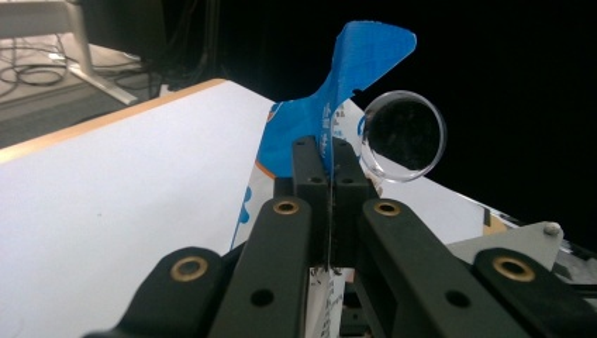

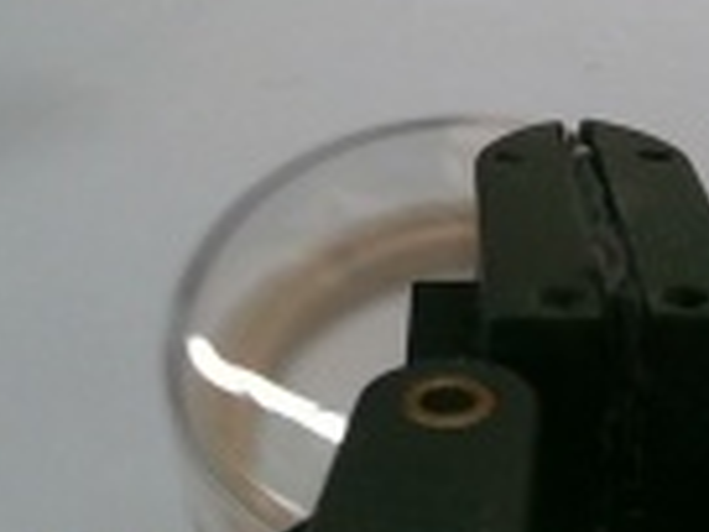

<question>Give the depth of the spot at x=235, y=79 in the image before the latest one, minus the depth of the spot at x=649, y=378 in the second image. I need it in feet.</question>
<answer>5.1 ft</answer>
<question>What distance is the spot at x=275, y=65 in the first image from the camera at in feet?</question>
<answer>4.9 ft</answer>
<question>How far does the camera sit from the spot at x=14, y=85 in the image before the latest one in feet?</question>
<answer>5.0 ft</answer>
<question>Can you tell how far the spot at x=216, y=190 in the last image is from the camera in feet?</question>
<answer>1.2 ft</answer>
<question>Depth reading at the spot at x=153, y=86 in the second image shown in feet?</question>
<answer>1.4 ft</answer>
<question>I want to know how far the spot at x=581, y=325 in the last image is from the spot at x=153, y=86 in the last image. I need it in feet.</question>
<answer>1.2 ft</answer>
